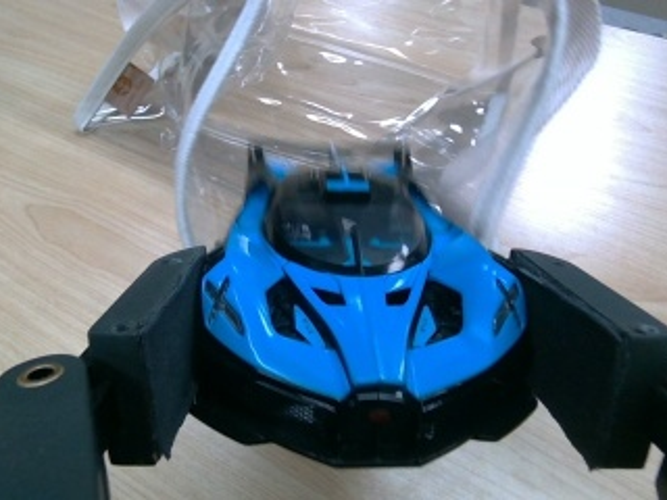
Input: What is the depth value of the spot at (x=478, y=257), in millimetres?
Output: 89 millimetres
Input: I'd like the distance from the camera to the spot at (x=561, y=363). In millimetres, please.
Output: 80 millimetres
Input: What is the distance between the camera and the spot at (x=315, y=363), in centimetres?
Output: 7.3 centimetres
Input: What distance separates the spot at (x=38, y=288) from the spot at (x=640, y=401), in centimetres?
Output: 24.0 centimetres
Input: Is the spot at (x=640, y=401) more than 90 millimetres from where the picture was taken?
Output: no
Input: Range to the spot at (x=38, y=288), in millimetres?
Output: 215 millimetres
